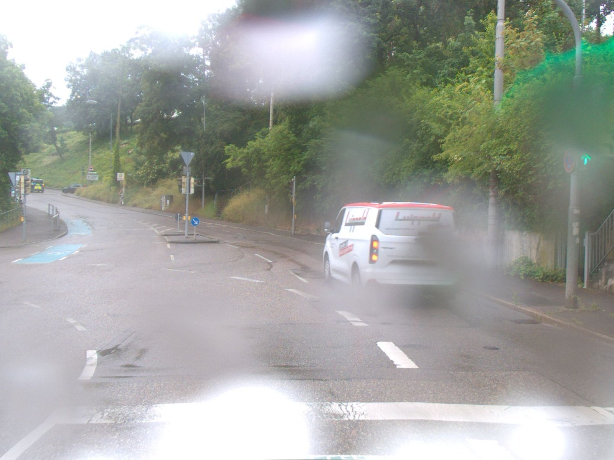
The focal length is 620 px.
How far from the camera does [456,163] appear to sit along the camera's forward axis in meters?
19.8

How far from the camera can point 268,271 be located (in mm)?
18314

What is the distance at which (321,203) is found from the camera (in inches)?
1433

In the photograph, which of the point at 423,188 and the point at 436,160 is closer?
the point at 436,160

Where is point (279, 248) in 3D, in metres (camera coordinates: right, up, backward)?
(-1.25, -0.79, -27.89)

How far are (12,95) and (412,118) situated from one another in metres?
26.7

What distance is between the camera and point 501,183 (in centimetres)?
1786

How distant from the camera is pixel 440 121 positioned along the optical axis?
71.0ft

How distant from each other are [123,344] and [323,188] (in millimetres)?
27760

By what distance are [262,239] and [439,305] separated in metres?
22.8

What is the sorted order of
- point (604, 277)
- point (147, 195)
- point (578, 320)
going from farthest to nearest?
point (147, 195), point (604, 277), point (578, 320)

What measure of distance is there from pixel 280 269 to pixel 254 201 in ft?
95.0

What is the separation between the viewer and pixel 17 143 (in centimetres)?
3874

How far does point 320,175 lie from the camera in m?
34.4

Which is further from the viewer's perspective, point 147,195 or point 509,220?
point 147,195

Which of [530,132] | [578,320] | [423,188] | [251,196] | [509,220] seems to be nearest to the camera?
[578,320]

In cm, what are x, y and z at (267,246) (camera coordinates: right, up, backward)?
(-187, -74, -2932)

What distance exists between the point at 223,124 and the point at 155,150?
24.7 ft

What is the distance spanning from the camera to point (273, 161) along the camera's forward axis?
38780mm

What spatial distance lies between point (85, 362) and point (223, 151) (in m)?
46.5

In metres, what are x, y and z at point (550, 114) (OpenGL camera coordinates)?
(5.45, 2.46, -13.80)

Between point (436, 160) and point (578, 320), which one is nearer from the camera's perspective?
point (578, 320)

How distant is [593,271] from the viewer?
15.1 metres
